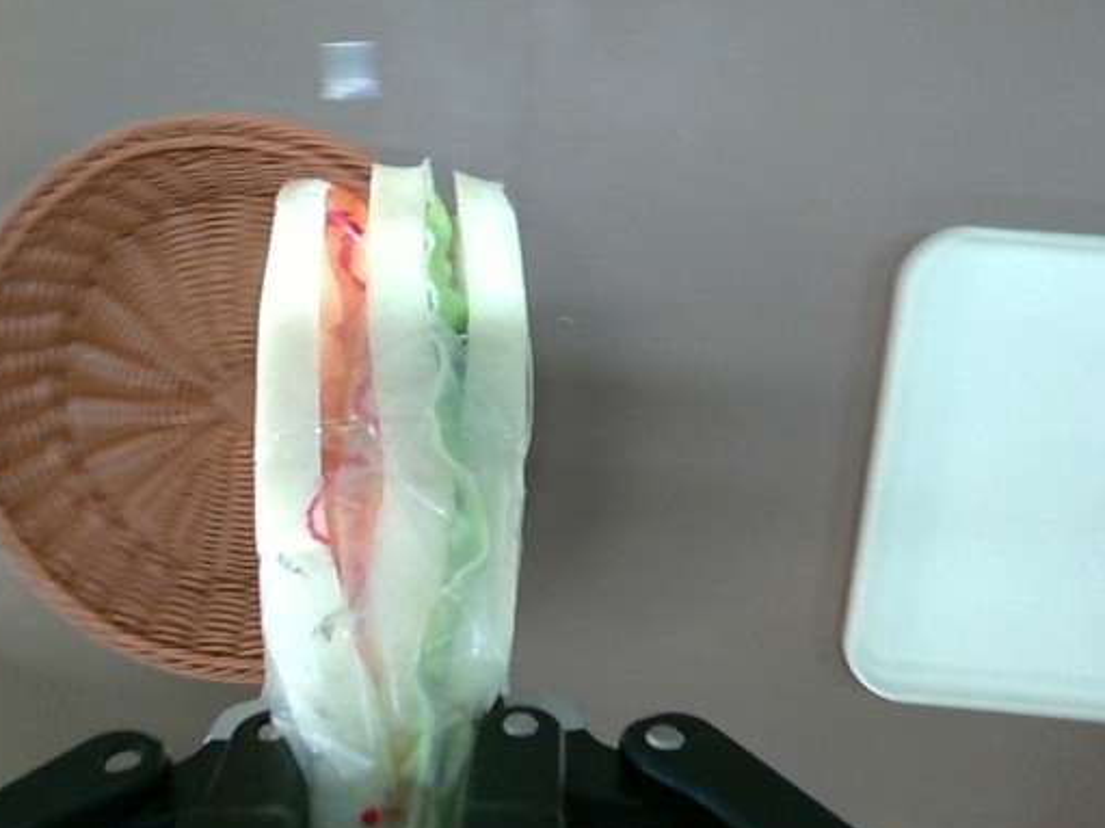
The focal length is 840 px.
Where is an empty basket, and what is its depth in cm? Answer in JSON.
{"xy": [107, 394], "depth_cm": 47.0}
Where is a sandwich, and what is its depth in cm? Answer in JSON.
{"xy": [392, 491], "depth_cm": 12.4}
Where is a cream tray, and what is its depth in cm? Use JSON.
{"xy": [1017, 468], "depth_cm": 45.3}
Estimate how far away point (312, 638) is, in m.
0.117
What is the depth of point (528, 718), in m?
0.118
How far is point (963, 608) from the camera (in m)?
0.467
